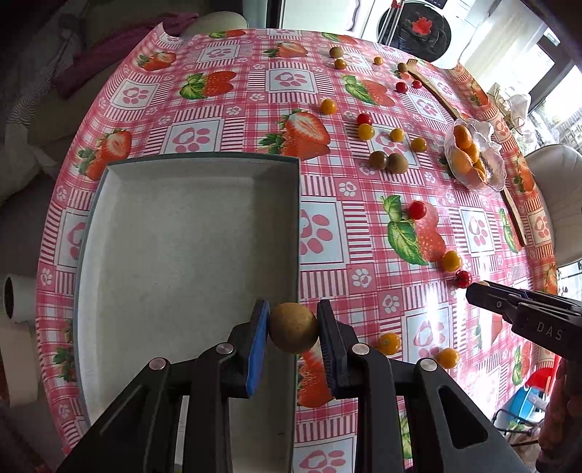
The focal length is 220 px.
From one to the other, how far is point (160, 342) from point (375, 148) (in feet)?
1.05

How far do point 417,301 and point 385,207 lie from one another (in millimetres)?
109

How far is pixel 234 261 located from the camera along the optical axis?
19.2 centimetres

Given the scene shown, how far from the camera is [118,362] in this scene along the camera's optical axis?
0.495 feet

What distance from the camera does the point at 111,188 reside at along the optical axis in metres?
0.18

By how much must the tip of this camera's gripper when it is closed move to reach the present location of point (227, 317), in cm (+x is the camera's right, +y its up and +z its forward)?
(-5.5, -2.4, 4.9)

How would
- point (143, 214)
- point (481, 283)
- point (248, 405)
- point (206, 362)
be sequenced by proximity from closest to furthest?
point (206, 362)
point (481, 283)
point (248, 405)
point (143, 214)

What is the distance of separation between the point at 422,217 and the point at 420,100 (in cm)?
28.0

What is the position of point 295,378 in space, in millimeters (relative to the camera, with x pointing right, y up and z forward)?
(2, -95, 146)

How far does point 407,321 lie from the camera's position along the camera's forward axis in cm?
20.1

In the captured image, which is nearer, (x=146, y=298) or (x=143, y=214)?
(x=146, y=298)

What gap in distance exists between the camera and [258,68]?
0.28 metres

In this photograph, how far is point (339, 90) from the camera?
27.9 centimetres

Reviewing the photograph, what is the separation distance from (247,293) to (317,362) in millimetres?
88

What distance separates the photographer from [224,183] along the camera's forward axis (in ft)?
0.69

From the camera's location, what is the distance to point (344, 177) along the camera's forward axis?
0.766ft

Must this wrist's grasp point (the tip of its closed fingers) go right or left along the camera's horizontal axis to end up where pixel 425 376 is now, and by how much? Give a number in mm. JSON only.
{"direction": "right", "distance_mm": 43}

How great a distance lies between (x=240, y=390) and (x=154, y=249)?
0.578 feet

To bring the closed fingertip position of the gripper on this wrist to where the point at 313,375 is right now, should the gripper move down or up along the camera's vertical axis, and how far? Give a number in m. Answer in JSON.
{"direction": "down", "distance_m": 0.079}

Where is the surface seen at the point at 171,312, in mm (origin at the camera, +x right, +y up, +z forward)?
(-108, -57, 173)

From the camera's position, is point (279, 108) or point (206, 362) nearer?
point (206, 362)

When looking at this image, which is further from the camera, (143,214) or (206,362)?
(143,214)

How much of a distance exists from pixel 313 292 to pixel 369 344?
0.246 ft

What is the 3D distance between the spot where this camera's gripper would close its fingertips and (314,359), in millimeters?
85

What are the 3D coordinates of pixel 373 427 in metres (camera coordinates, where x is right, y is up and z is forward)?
(0.020, -0.045, 0.040)

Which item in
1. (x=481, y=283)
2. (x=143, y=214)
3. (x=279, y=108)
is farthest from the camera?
(x=279, y=108)

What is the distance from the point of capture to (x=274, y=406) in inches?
6.41
